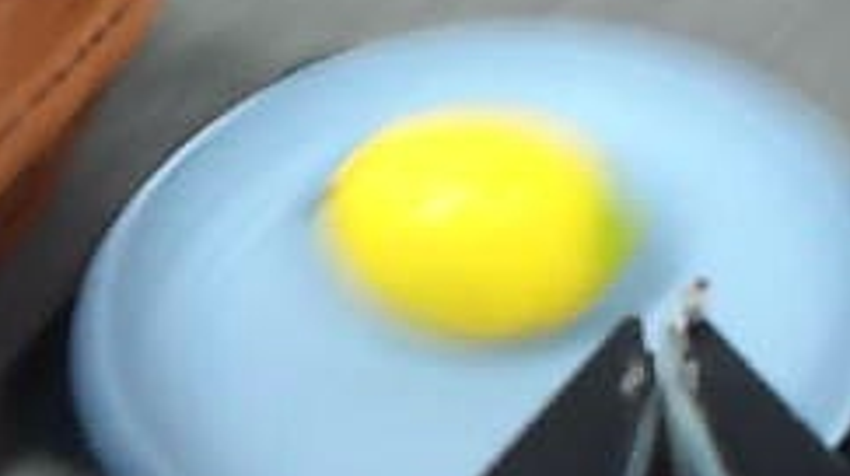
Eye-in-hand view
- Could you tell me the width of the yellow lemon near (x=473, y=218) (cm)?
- 7.4cm
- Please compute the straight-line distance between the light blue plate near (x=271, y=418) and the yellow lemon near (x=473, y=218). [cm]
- 6.9cm
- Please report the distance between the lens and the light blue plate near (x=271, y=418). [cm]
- 37.8cm
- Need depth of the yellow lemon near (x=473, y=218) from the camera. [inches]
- 14.6in
